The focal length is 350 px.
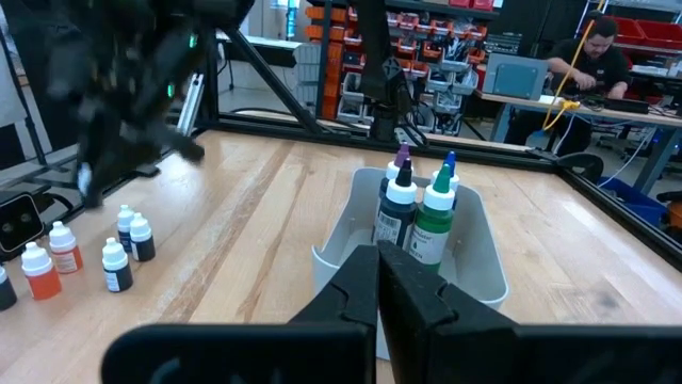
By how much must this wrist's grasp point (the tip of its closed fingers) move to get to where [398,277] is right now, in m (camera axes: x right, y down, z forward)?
(0.002, 0.001, -0.030)

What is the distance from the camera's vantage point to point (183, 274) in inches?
12.81

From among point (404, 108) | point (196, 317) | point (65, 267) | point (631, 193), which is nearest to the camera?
point (196, 317)

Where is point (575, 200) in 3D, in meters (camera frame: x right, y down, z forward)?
(0.403, 0.011, 0.595)

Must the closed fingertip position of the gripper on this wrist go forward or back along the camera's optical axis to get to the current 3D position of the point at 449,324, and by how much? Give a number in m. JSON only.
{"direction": "back", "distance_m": 0.051}

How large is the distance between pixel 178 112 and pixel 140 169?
0.270 m

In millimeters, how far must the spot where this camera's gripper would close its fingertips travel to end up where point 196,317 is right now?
232

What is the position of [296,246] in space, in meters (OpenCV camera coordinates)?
(-0.051, 0.059, 0.384)

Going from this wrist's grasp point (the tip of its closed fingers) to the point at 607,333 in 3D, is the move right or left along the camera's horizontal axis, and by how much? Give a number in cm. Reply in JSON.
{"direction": "right", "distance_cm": 1.7}

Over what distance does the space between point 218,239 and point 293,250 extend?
0.083m

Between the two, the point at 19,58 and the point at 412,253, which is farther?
the point at 19,58

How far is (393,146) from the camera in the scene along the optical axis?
70.3 centimetres

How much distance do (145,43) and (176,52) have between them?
29mm

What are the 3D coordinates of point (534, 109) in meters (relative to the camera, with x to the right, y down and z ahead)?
(1.162, -0.511, 2.091)

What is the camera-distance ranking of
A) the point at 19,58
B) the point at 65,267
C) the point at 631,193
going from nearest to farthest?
the point at 65,267 → the point at 19,58 → the point at 631,193

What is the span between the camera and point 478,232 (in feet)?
1.081

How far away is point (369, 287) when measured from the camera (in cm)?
7.3

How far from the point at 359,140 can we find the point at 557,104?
1876 millimetres

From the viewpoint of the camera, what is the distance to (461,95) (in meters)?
2.167

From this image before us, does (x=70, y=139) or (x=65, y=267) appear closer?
(x=65, y=267)

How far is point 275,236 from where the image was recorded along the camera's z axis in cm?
39.8

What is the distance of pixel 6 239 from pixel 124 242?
0.298 ft

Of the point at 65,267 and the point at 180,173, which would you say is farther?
the point at 180,173

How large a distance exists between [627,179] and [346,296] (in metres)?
3.641

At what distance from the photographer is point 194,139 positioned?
646 mm

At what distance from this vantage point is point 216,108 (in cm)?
69.7

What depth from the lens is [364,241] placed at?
40.1 cm
